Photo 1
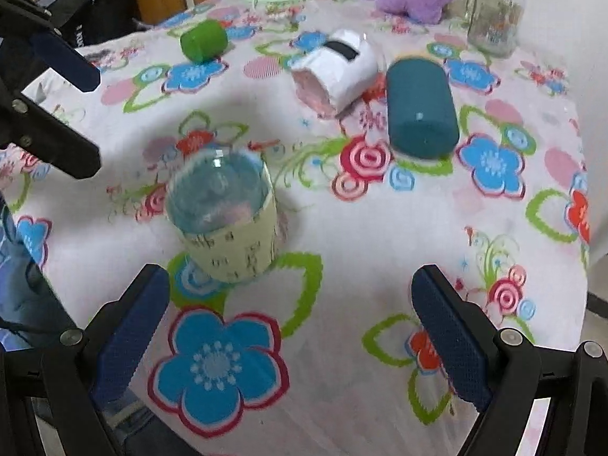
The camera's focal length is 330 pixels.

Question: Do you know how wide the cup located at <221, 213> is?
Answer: 58 mm

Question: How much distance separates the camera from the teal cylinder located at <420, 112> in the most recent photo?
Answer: 253 mm

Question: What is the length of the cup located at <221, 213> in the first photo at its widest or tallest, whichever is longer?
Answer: 87 mm

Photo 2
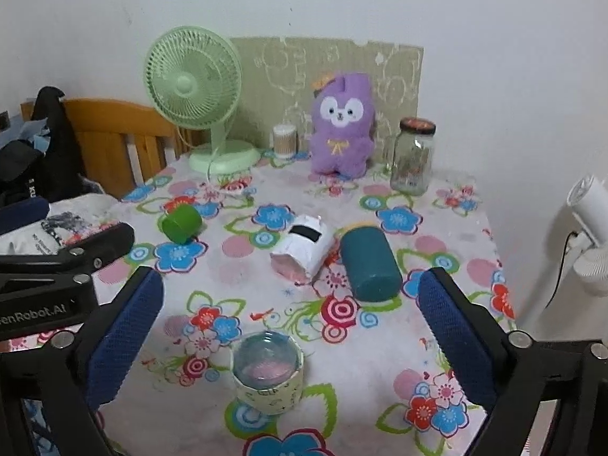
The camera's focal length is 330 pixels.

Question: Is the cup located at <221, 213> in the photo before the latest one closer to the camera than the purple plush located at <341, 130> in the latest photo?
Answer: Yes

